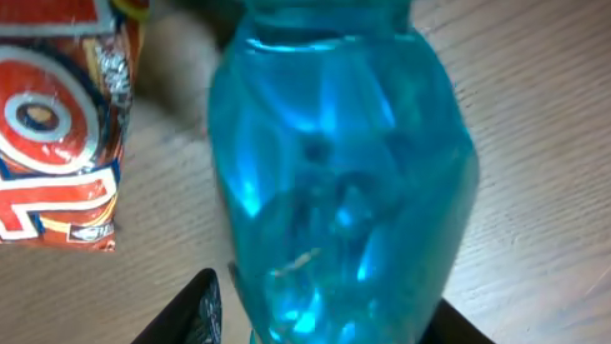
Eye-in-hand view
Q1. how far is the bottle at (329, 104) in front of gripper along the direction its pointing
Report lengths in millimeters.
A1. 12 mm

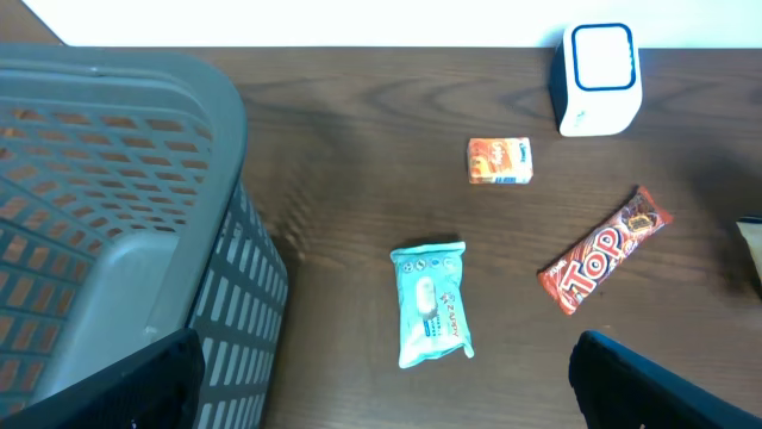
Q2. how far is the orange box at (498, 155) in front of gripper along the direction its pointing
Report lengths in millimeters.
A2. 391 mm

